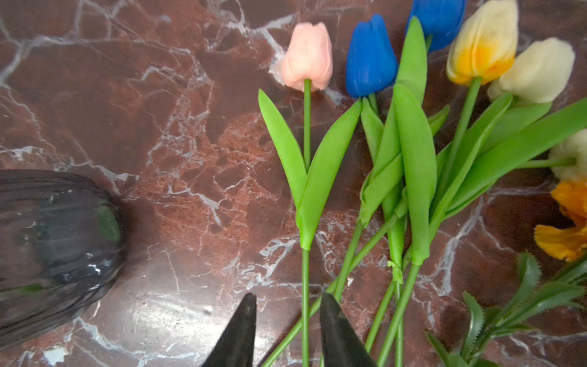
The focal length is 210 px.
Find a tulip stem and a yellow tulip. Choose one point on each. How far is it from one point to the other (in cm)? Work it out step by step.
Tulip stem: at (308, 80), depth ~ 14.7 cm
Yellow tulip: at (484, 46), depth ~ 12.2 cm
Gap in the image plane ~ 10.2 cm
Depth gap = 14.7 - 12.2 = 2.5 cm
Straight-line distance = sqrt(gap in the image plane**2 + depth gap**2) = sqrt(10.2**2 + 2.5**2) = 10.5 cm
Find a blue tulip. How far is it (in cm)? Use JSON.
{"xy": [371, 60], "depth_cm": 13.3}
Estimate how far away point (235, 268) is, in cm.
16.6
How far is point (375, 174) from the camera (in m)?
0.140
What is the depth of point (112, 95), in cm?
17.5
